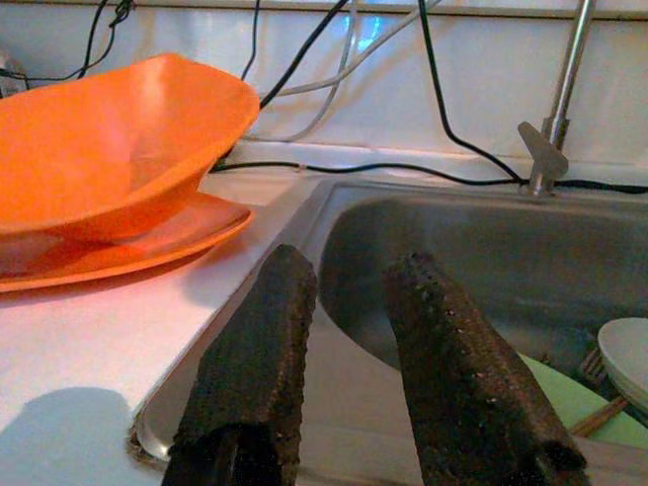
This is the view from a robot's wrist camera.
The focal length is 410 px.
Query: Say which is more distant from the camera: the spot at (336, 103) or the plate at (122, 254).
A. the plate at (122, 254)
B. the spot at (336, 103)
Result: B.
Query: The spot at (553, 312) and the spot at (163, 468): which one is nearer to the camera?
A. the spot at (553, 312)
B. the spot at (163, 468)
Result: B.
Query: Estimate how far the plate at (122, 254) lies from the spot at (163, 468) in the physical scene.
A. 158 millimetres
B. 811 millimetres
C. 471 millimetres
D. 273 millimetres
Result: A.
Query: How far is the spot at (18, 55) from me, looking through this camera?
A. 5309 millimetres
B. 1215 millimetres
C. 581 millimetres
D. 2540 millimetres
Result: C.
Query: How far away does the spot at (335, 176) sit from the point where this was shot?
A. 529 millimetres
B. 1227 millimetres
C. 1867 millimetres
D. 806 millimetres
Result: A.
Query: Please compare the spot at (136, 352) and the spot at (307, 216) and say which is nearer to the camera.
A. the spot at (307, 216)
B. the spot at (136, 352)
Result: B.
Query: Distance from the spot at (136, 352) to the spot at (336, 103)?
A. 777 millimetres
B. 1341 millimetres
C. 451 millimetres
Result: C.
